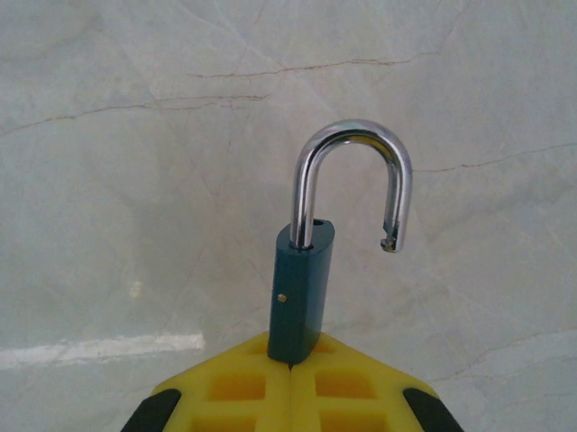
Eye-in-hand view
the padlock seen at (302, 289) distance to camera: 7cm
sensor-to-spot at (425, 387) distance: 6cm
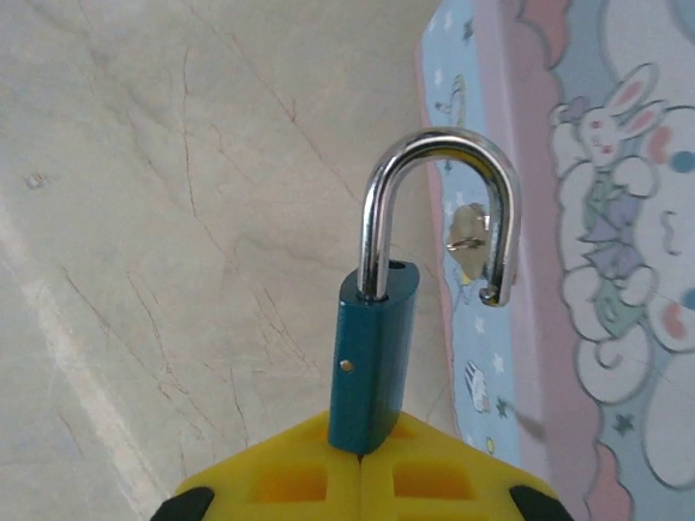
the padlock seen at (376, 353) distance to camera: 7cm
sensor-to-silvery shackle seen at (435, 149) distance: 6cm
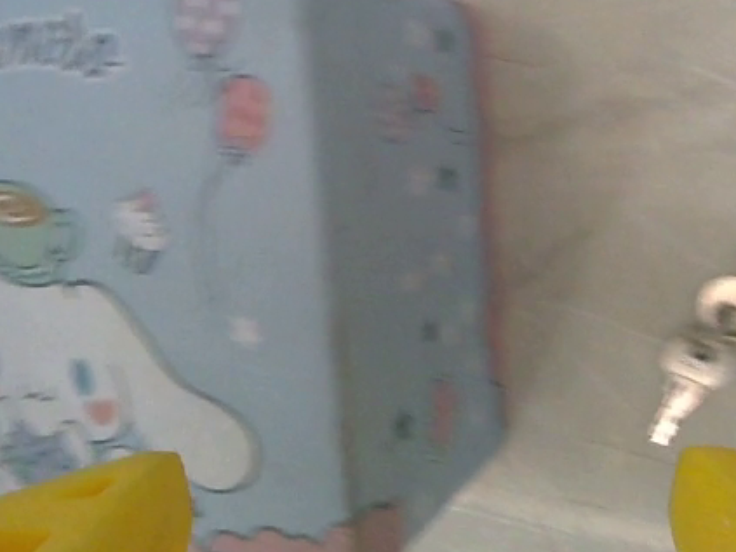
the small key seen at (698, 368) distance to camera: 15cm
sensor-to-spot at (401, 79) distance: 13cm
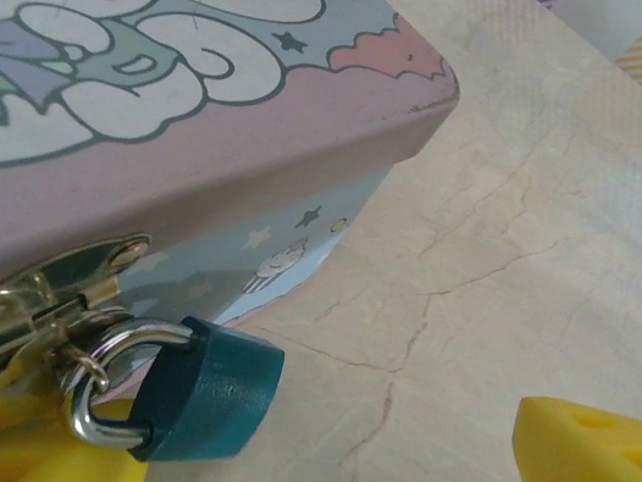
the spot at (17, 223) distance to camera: 5cm
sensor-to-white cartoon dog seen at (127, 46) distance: 7cm
